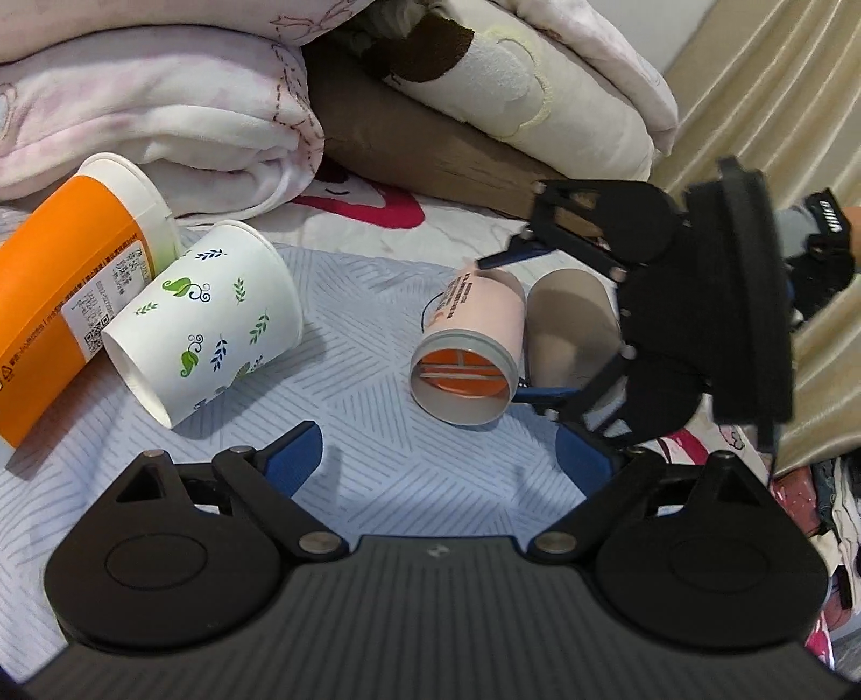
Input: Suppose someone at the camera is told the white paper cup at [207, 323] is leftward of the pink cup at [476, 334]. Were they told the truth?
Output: yes
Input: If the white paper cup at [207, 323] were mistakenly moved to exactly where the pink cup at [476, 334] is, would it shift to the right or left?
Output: right
